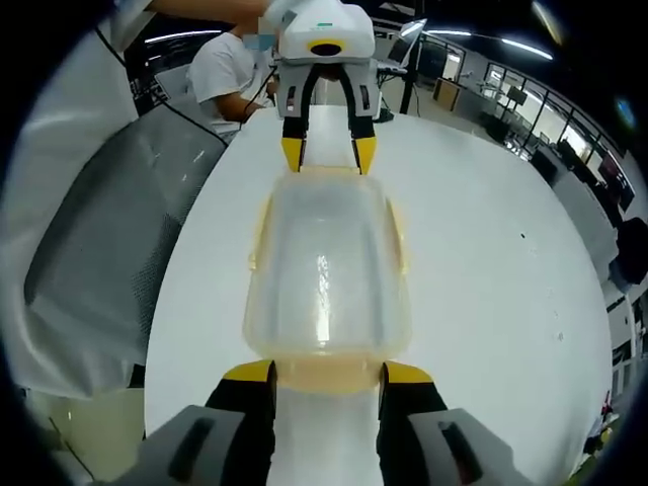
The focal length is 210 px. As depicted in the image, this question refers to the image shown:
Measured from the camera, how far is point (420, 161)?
36.8 cm

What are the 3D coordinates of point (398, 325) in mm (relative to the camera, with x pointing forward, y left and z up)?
(196, -73, -67)

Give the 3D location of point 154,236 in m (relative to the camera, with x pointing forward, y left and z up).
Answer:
(0.235, 0.246, 0.031)

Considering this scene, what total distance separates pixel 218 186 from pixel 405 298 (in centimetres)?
31.4

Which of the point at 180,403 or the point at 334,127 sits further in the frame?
the point at 334,127

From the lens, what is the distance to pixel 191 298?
20.1cm

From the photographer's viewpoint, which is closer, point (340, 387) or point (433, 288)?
point (340, 387)

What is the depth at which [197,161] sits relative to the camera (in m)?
0.316

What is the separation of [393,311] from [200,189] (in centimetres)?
36.5

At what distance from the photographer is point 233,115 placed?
605 millimetres

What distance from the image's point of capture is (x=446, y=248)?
252 millimetres

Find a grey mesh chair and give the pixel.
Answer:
[101,234]

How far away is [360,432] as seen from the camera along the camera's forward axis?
0.140 meters

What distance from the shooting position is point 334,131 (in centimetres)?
41.6

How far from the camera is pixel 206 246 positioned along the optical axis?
0.238 m

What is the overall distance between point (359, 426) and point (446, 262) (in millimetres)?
212

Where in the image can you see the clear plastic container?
[325,273]

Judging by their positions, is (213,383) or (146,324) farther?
(146,324)

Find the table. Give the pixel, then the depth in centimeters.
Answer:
(487, 253), 25.3 centimeters

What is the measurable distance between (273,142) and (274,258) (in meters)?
0.291
